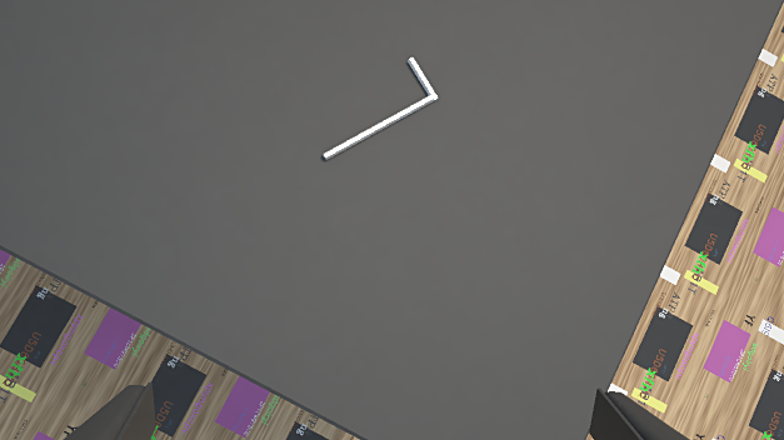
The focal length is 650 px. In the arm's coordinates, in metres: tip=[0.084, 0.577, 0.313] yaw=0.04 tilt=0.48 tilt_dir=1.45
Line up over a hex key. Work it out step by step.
Hex key: pixel (390, 119)
Going straight down, the gripper lands at: (308, 391)
Gap right in the image: about 0.043 m
Gap up in the image: about 0.154 m
Image right, in the arm's axes = (cos(yaw), sin(yaw)) = (cos(0.04), sin(0.04)) = (0.999, 0.040)
Image up, in the arm's axes = (-sin(yaw), cos(yaw)) = (-0.040, 0.999)
Move = gap right * image right + gap up * image up = 0.043 * (0.999, 0.040) + 0.154 * (-0.040, 0.999) = (0.037, 0.156) m
Target = tip + move = (0.084, 0.577) + (0.037, 0.156) = (0.121, 0.733) m
Length of the move = sqrt(0.037^2 + 0.156^2) = 0.160 m
Lined up already (within 0.02 m)? 0.160 >= 0.02, so no
